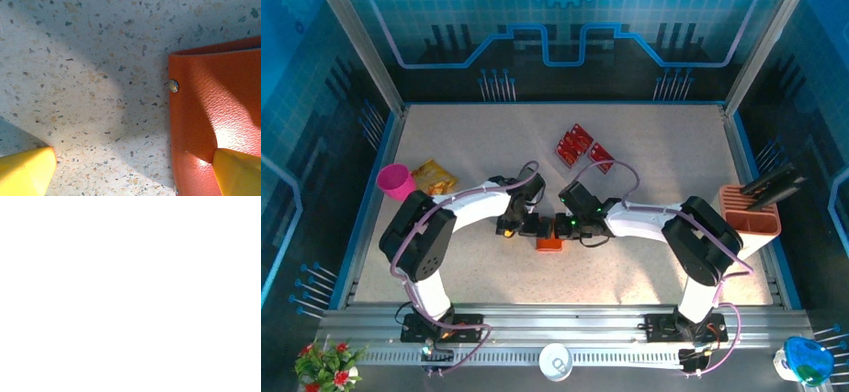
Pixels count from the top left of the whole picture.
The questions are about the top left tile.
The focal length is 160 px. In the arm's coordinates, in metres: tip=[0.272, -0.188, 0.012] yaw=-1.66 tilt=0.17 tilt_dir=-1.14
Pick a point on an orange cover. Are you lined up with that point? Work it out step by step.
Orange cover: at (212, 102)
Going straight down, the gripper lands at: (131, 150)
Gap right in the picture ≈ 0.037 m
Gap up in the picture ≈ 0.036 m
Picture right, in the arm's axes = (cos(yaw), sin(yaw)) = (cos(-1.66), sin(-1.66)) = (-0.089, -0.996)
Picture up, in the arm's axes = (-sin(yaw), cos(yaw)) = (0.996, -0.089)
Move = gap right · picture right + gap up · picture up = 0.037 · (-0.089, -0.996) + 0.036 · (0.996, -0.089) = (0.033, -0.040) m
New position = tip + move = (0.272, -0.188) + (0.033, -0.040) = (0.305, -0.228) m
Length of the move = √(0.033² + (-0.040)²) = 0.052 m
Lined up (within 0.02 m)? 0.052 ≥ 0.02, so no
